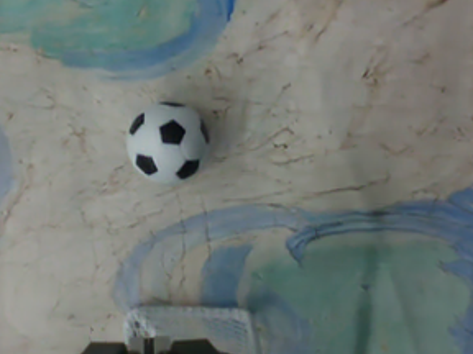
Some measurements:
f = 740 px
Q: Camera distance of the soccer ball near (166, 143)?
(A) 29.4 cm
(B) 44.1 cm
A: A
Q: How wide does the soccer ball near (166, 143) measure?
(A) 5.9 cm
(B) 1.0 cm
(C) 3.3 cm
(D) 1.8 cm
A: C
